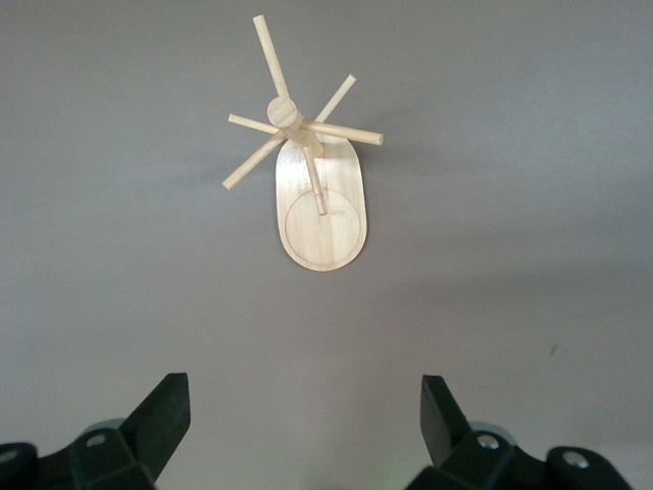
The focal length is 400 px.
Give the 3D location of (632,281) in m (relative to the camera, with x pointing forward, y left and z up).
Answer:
(0.620, -0.478, -0.050)

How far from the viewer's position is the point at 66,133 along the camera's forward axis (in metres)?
0.625

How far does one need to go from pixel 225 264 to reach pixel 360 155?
278 mm

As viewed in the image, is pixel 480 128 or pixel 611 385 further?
pixel 611 385

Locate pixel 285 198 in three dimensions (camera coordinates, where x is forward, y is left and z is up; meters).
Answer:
(0.618, 0.069, 0.079)

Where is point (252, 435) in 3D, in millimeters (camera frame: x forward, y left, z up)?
(684, 134, -323)

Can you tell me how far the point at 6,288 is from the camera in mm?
665

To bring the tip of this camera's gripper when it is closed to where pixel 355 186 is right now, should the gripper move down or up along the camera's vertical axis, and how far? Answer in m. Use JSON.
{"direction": "up", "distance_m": 0.159}

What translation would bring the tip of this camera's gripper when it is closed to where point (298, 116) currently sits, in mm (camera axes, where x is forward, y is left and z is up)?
(171, 16, 175)

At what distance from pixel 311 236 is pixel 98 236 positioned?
1.157 ft

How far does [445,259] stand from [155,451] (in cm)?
56.1

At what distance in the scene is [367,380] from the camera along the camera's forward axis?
2.168 feet

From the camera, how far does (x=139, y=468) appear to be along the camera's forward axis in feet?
0.285

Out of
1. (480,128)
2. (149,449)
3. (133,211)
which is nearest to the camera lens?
(149,449)

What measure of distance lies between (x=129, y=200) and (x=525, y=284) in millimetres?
651

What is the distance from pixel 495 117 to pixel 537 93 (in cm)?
7.0

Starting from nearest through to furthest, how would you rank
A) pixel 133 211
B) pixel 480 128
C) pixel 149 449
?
pixel 149 449 → pixel 480 128 → pixel 133 211

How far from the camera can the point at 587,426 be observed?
2.146ft

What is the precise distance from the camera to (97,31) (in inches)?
23.68

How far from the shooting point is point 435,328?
643 millimetres

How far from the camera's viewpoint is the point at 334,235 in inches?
24.52

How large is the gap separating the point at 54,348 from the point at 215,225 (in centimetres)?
36.2

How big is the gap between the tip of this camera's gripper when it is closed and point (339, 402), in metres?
0.542

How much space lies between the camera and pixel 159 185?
24.82 inches

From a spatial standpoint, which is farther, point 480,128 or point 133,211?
point 133,211

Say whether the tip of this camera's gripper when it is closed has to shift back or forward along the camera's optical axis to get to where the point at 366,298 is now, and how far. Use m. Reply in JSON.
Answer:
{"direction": "forward", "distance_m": 0.478}
